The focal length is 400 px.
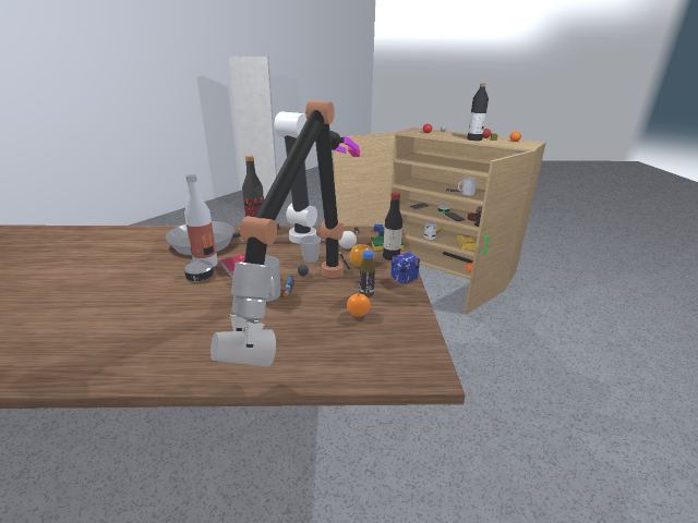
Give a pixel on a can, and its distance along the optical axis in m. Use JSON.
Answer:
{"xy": [199, 270], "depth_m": 1.231}

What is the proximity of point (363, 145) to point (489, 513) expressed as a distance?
2.03 m

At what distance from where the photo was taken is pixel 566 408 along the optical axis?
67.37 inches

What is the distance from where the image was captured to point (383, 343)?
38.72 inches

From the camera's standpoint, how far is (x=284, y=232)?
5.231ft

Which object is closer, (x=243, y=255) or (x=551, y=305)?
(x=243, y=255)

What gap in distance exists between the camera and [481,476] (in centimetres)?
142.5

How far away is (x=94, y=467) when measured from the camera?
143.5cm

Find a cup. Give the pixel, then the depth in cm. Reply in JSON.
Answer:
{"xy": [239, 351], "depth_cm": 77.6}

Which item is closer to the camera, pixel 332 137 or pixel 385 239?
pixel 385 239

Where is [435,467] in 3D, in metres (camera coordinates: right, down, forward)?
(0.314, 0.749, 1.453)

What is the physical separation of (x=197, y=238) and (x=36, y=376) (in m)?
0.55

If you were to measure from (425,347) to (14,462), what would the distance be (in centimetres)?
156.3

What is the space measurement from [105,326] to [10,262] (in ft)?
2.02

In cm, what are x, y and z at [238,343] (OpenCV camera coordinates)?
(-21.4, 15.9, 77.7)

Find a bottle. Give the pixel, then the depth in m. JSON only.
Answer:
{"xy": [393, 229], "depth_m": 1.334}

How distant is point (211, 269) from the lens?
1.25 metres

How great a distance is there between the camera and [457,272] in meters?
2.75

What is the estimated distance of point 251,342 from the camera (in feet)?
2.53

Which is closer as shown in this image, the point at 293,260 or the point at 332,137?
the point at 293,260
